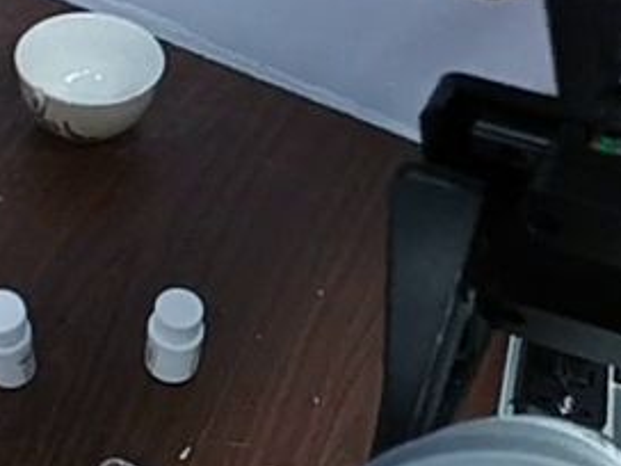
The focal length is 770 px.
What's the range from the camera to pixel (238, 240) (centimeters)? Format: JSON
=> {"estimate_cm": 56.8}
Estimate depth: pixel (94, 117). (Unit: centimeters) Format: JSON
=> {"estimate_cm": 54.6}
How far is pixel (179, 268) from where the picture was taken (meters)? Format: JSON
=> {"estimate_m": 0.539}
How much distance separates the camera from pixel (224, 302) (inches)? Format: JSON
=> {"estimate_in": 20.7}
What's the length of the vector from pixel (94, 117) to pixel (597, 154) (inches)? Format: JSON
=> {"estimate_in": 18.0}
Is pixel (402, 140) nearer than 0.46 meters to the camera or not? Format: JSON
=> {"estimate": false}
